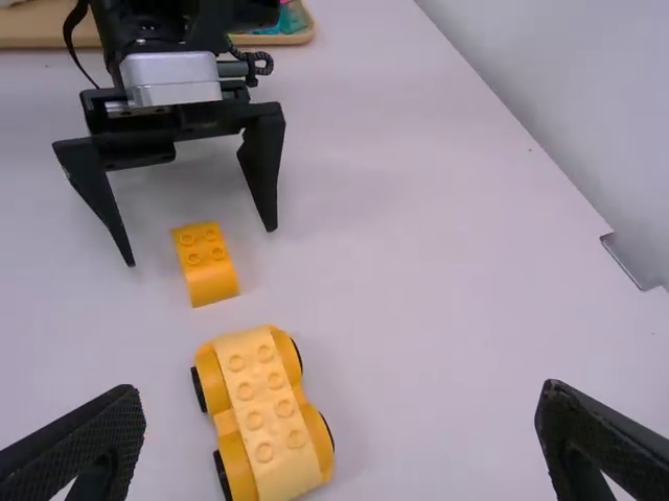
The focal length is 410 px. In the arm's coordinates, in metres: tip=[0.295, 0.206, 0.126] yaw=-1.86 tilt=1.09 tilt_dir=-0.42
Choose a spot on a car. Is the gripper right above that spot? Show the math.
Car: at (264, 412)
Where the gripper would land: (276, 479)
Gap right in the image ≈ -0.008 m
Gap up in the image ≈ 0.030 m
Image right, in the arm's axes = (cos(yaw), sin(yaw)) = (cos(-1.86), sin(-1.86)) = (-0.285, -0.958)
Image up, in the arm's axes = (-sin(yaw), cos(yaw)) = (0.958, -0.285)
Move = gap right × image right + gap up × image up = -0.008 × (-0.285, -0.958) + 0.030 × (0.958, -0.285) = (0.031, -0.001) m
Goal = tip + move = (0.295, 0.206) + (0.031, -0.001) = (0.326, 0.205) m
Length of the move = √(0.031² + (-0.001)²) = 0.031 m
Lined up (within 0.02 m)? 0.031 ≥ 0.02, so no
